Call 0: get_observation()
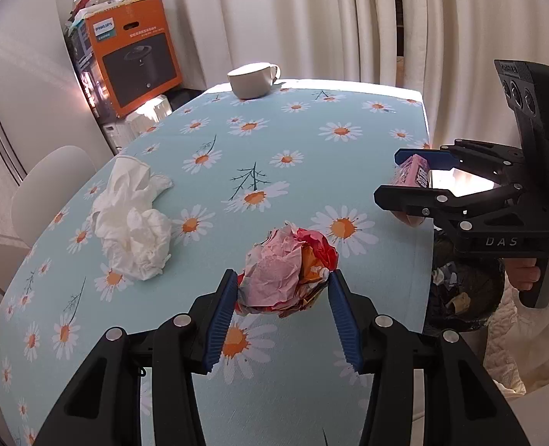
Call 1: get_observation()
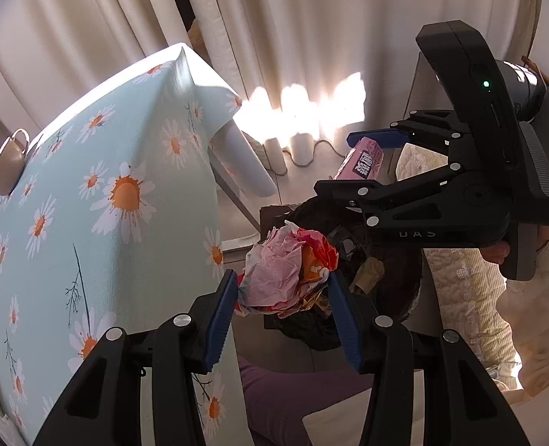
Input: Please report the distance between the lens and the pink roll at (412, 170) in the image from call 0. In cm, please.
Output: 15.4 cm
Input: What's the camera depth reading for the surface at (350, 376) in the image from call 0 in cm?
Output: 12.5 cm
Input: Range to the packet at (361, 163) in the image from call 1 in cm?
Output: 17.5 cm
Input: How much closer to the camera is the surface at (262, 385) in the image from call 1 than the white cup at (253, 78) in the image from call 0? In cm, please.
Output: 9.3 cm
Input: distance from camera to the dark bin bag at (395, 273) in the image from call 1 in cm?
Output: 40.6 cm
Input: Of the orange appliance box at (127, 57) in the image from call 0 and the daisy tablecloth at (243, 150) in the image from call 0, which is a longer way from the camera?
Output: the orange appliance box
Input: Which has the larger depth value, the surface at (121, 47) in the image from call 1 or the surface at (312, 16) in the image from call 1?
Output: the surface at (312, 16) in the image from call 1
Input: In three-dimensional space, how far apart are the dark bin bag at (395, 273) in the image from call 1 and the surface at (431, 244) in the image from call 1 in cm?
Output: 34.6 cm
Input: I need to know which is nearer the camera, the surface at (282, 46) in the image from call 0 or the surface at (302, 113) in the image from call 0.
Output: the surface at (302, 113) in the image from call 0
